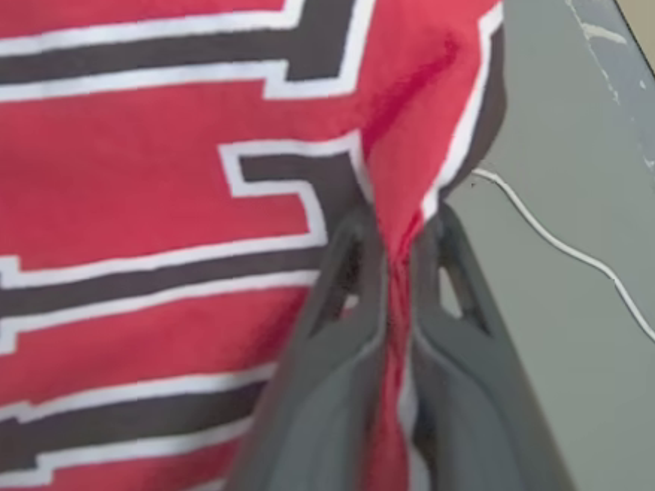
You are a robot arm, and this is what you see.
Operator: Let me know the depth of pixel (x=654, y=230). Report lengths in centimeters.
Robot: 80.6 cm
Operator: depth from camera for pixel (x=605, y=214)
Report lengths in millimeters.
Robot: 786 mm
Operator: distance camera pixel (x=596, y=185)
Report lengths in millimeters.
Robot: 799 mm
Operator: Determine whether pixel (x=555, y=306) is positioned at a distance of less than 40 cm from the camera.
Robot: no
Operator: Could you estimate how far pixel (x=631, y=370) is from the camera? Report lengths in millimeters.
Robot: 713 mm
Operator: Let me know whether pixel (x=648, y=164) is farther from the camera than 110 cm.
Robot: no
